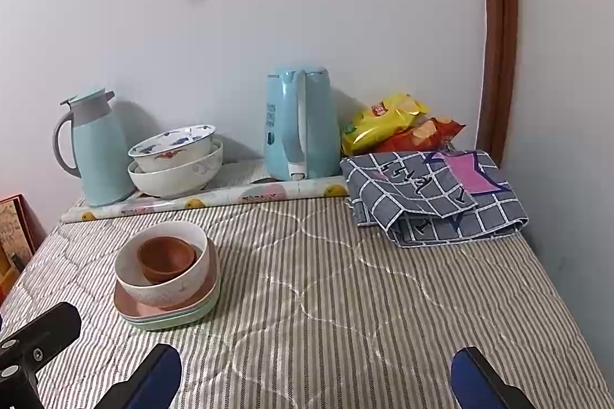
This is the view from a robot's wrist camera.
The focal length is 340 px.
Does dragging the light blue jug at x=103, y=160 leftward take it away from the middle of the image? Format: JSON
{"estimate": "yes"}
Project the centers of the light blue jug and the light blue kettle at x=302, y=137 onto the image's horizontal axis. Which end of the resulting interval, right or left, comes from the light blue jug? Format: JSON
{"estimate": "left"}
